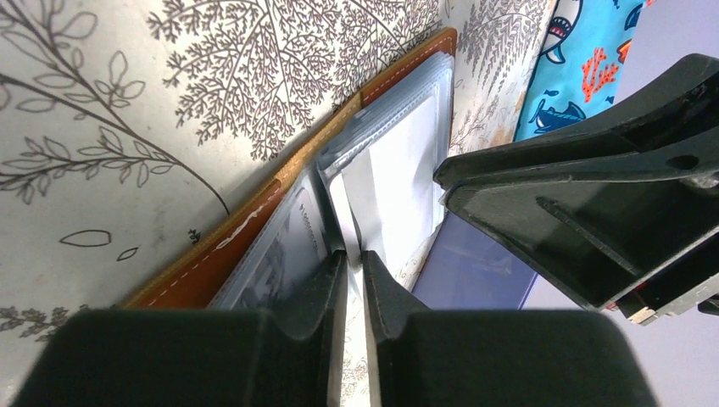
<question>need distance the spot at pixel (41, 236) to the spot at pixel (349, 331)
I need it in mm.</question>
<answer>166 millimeters</answer>
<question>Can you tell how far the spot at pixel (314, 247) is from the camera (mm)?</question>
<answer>124 millimeters</answer>
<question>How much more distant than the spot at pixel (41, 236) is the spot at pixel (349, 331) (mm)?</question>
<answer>144 millimeters</answer>
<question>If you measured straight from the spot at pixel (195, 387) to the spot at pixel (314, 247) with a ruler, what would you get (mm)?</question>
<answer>94 millimeters</answer>
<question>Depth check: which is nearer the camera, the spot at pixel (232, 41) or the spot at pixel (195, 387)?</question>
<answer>The spot at pixel (195, 387)</answer>
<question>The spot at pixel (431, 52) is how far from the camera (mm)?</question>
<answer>143 millimeters</answer>
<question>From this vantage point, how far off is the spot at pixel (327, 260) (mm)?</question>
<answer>130 millimeters</answer>
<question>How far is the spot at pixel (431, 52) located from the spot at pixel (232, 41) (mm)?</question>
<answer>89 millimeters</answer>
